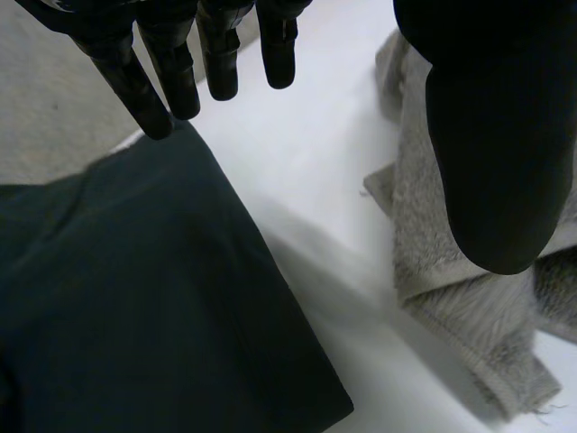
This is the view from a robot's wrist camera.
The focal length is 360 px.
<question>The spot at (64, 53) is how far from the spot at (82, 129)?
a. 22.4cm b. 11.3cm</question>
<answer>b. 11.3cm</answer>
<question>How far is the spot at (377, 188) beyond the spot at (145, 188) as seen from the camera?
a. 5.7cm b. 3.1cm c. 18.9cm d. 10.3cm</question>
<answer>a. 5.7cm</answer>
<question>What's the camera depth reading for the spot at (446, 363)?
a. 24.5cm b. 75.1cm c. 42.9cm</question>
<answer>a. 24.5cm</answer>
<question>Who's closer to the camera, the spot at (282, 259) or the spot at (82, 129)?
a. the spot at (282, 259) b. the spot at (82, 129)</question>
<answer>a. the spot at (282, 259)</answer>
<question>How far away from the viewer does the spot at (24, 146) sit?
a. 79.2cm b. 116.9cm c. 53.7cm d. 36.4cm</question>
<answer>c. 53.7cm</answer>
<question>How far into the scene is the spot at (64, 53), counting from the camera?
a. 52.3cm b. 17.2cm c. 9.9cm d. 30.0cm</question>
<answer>a. 52.3cm</answer>
